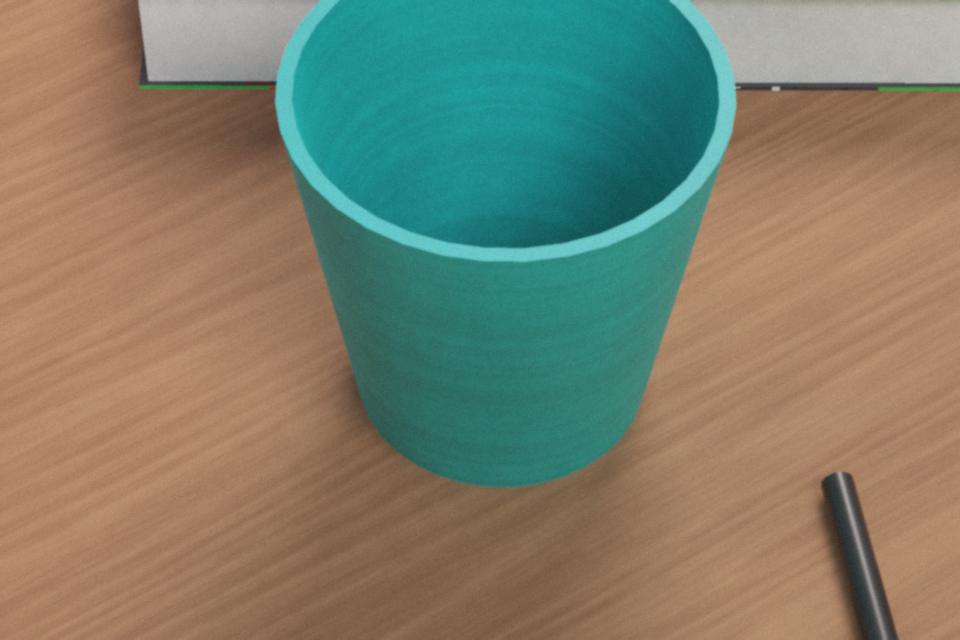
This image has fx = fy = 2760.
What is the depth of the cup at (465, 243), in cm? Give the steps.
Physical size ≈ 7.0 cm
Edge pixels: (314, 243), (694, 243)
Size in the image = 694 − 314 = 380 px
Distance = focal length × physical size ÷ size in the image = 2760 × 7.0 ÷ 380 = 50.8 cm
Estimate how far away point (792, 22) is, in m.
0.604
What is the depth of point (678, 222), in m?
0.490
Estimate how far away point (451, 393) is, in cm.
51.7
